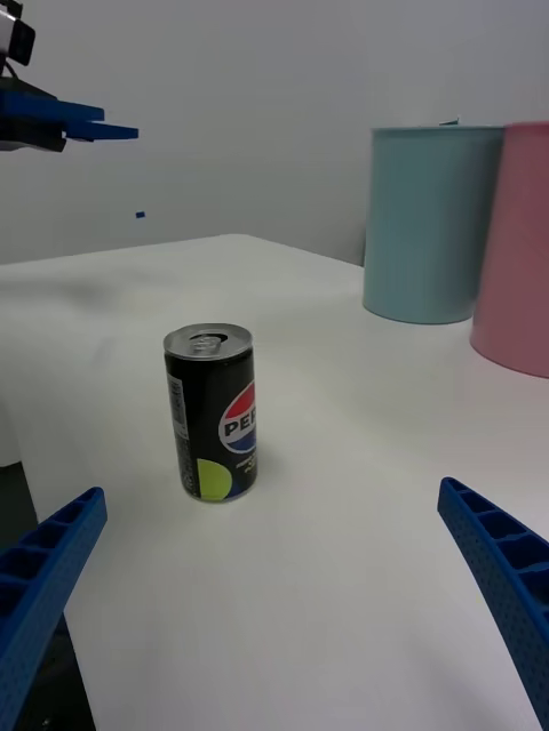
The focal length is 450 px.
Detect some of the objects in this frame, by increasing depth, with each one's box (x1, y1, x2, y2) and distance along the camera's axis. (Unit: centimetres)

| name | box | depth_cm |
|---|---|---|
| black pepsi can | [164, 323, 257, 503] | 24.2 |
| pink bucket | [471, 123, 549, 378] | 43.2 |
| teal bucket | [364, 126, 503, 324] | 49.0 |

